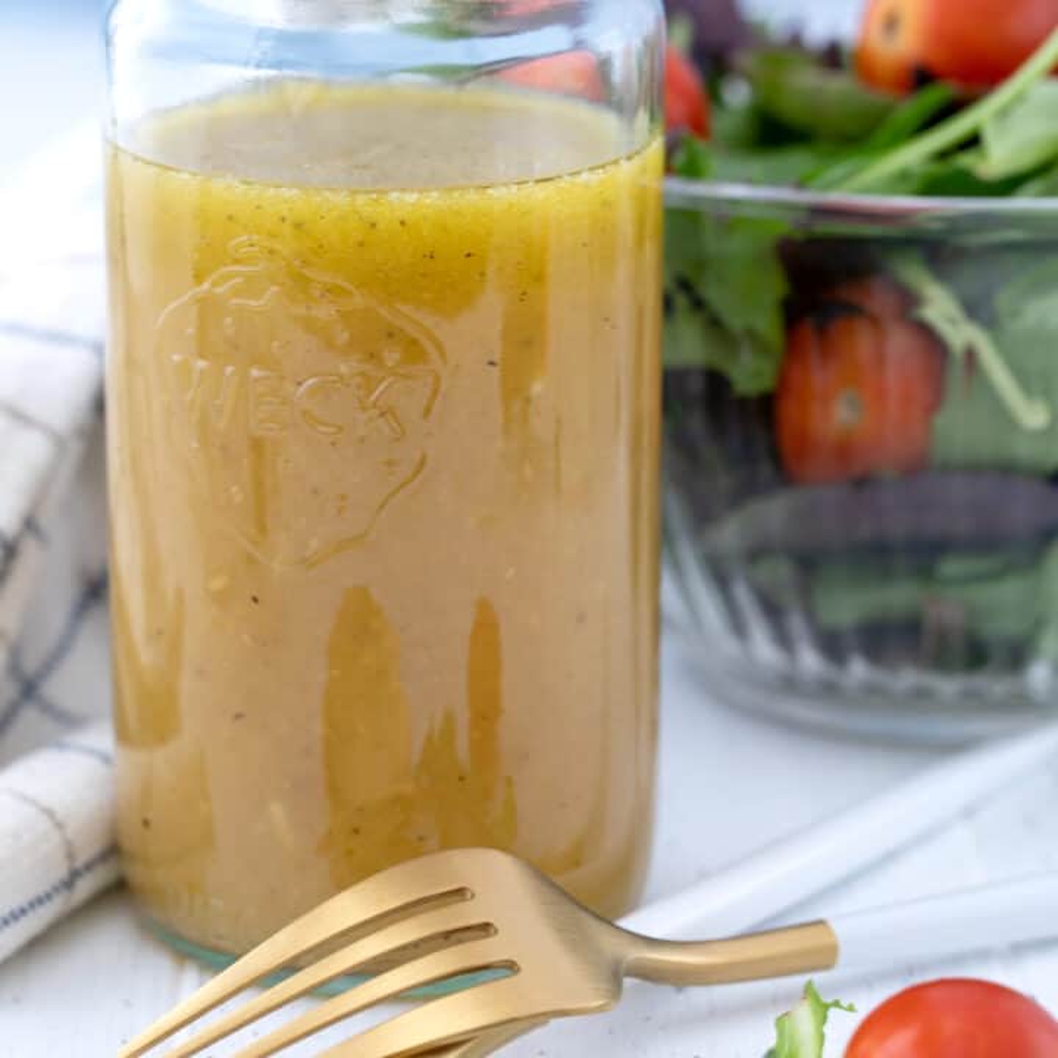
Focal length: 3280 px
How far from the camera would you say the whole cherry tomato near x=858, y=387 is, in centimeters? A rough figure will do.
Roughly 47 centimeters.

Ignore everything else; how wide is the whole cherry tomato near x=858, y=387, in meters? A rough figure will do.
Close to 0.02 meters.

